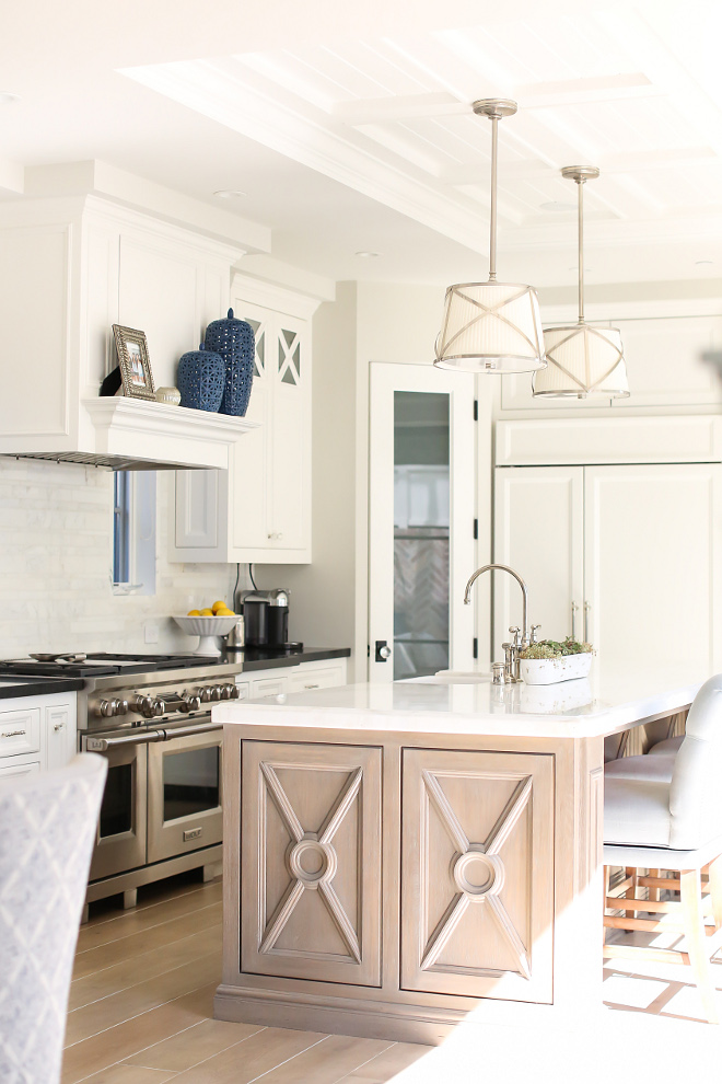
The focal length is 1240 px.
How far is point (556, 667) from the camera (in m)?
3.852
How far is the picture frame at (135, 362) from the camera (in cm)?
442.6
